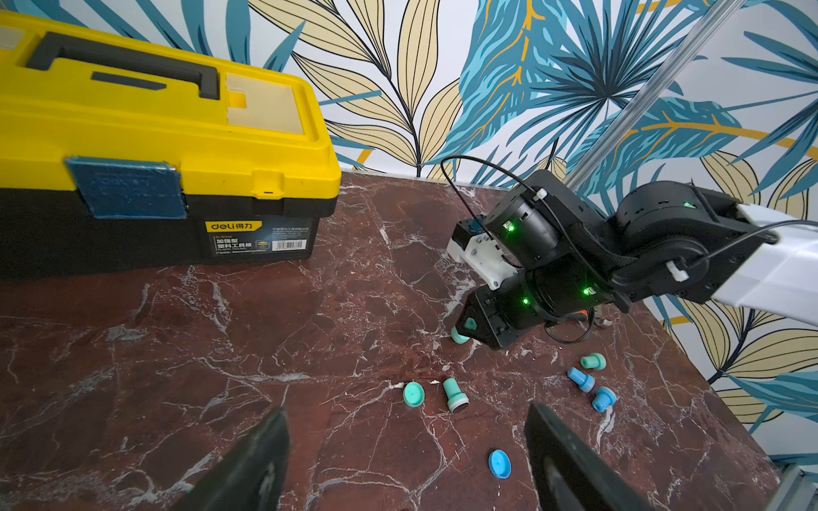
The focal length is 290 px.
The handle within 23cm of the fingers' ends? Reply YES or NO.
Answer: NO.
